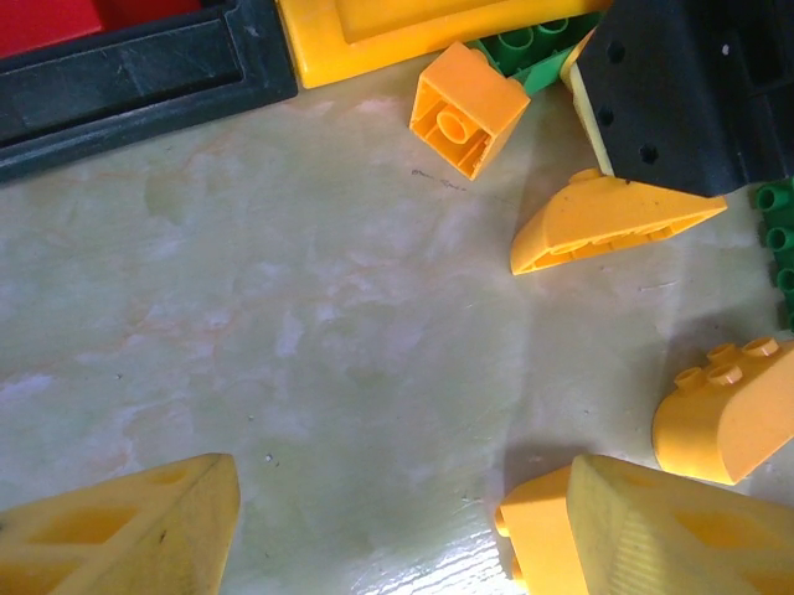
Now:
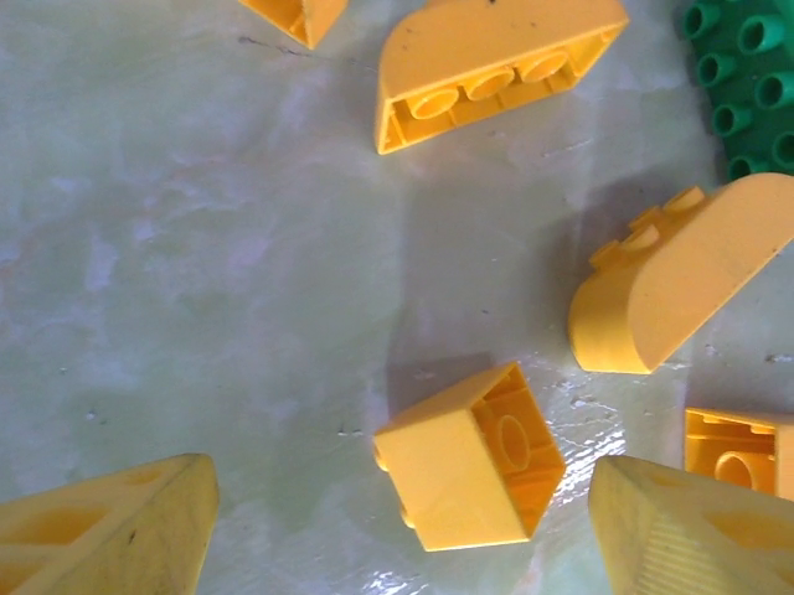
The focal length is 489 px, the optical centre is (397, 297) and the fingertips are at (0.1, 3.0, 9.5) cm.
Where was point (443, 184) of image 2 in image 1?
[561, 304]
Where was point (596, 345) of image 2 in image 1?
[683, 453]
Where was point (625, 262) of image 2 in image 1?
[711, 389]
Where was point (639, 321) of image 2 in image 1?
[727, 441]
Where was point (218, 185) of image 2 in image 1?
[386, 284]
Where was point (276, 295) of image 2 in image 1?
[422, 378]
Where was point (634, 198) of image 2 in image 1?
[711, 333]
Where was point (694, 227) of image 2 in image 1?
[772, 372]
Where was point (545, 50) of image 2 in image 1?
[662, 224]
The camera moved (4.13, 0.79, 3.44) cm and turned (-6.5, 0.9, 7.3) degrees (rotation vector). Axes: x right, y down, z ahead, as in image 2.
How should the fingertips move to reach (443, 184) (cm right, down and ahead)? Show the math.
Match in image 1: (561, 304)
Lens distortion: small
Without the rotation = (561, 304) rotated by (6.5, -0.9, -7.3) degrees = (550, 228)
Shift in x = 550 - 443 = 107 px
Pixels from centre = 550 - 397 = 153 px
Depth = (focal length × move right - pixels from centre × move ahead) / shift = (489 × 4.13 - 153 × 3.44) / 107 = (2019.57 - 526.32) / 107 = 1493.25 / 107 = 14.0 cm
Right of the camera = (x - centre x) × depth / focal length = (443 - 397) × 14.0 / 489 = 1.3 cm
Down from the camera = (y - centre y) × depth / focal length = (184 - 297) × 14.0 / 489 = -3.2 cm
Offset = (right, down, depth) - fingertips = (1.3, -3.2, 14.0) - (0.1, 3.0, 9.5) = (1.2, -6.2, 4.5) cm
Between the fingers? no
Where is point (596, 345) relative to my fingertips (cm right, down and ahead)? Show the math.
Match in image 1: (683, 453)
Lens distortion: small
Without the rotation = (683, 453) rotated by (6.5, -0.9, -7.3) degrees = (679, 357)
Shift in x = 679 - 596 = 83 px
Pixels from centre = 679 - 397 = 282 px
Depth = (focal length × move right - pixels from centre × move ahead) / shift = (489 × 4.13 - 282 × 3.44) / 83 = (2019.57 - 970.08) / 83 = 1049.49 / 83 = 12.6 cm
Right of the camera = (x - centre x) × depth / focal length = (596 - 397) × 12.6 / 489 = 5.1 cm
Down from the camera = (y - centre y) × depth / focal length = (345 - 297) × 12.6 / 489 = 1.2 cm
Offset = (right, down, depth) - fingertips = (5.1, 1.2, 12.6) - (0.1, 3.0, 9.5) = (5.0, -1.8, 3.1) cm
Between the fingers? no
